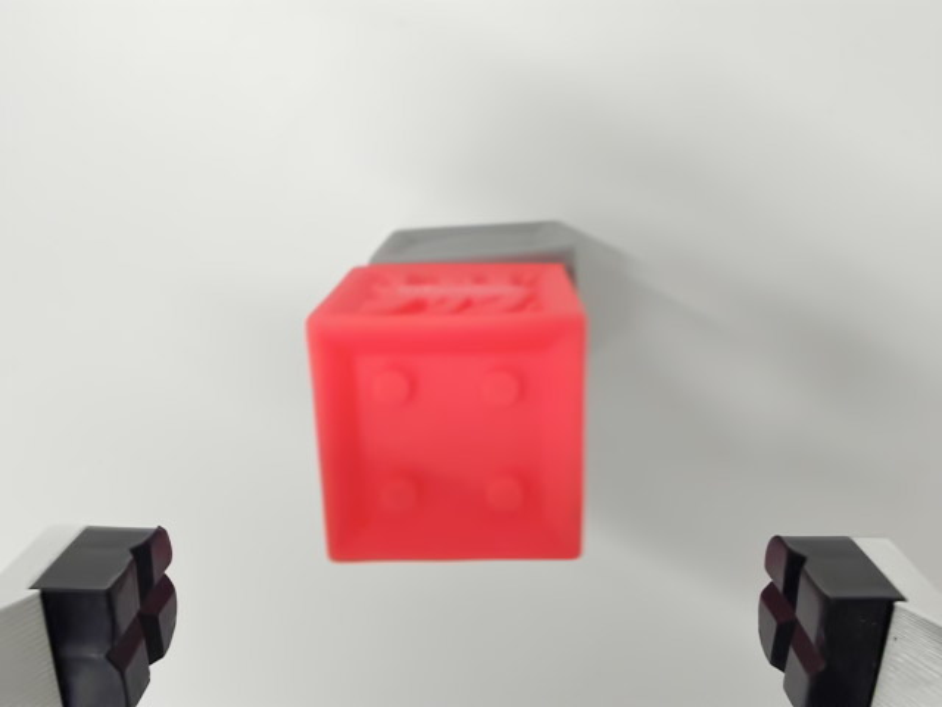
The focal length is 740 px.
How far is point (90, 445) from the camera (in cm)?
26.2
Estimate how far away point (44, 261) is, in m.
0.24
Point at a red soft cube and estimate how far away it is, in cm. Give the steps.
Location: (446, 364)
Edges: (317, 411), (582, 411)
Size in pixels = 582 - 317 = 265 px
Real size ≈ 5.1 cm
Depth = focal length × real size / size in pixels = 740 × 5.1 / 265 = 14.2 cm
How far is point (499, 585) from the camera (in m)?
0.28
